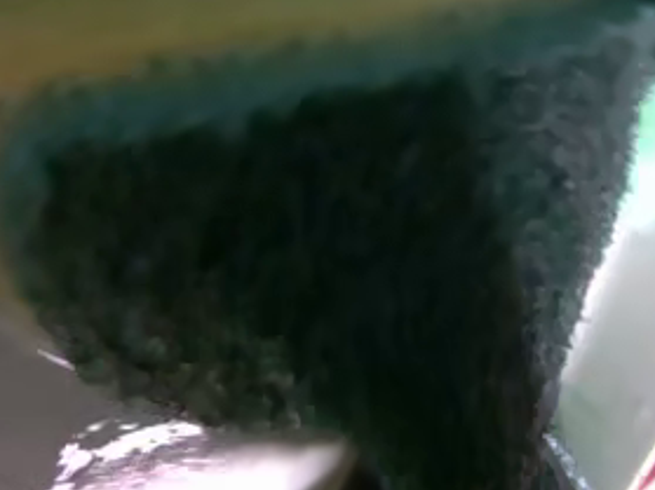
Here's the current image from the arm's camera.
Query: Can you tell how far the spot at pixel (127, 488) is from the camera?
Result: 9.4 cm.
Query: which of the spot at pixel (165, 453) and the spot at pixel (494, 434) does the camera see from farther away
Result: The spot at pixel (165, 453).
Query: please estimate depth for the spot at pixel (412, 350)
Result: 7.2 cm.
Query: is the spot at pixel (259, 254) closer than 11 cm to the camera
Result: Yes.
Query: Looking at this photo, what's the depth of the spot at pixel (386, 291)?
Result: 7.4 cm.
